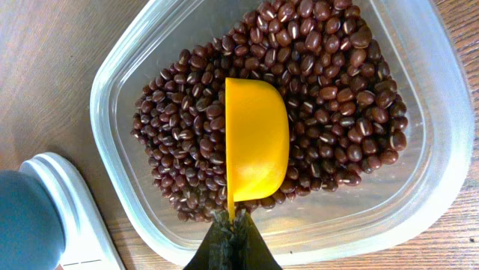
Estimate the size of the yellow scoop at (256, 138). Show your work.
Physical size ≈ 5.3 cm
Edges: (256, 80), (258, 198)
Size in the image = √((258 - 256)² + (198 - 80)²) = 118 px
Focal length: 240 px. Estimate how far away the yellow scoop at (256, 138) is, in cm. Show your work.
Distance = focal length · physical size / size in the image = 240 · 5.3 / 118 = 10.8 cm
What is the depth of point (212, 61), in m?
0.129
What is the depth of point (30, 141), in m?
0.397
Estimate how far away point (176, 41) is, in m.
0.127
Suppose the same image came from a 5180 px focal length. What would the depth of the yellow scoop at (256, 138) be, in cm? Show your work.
Distance = focal length · physical size / size in the image = 5180 · 5.3 / 118 = 232.7 cm
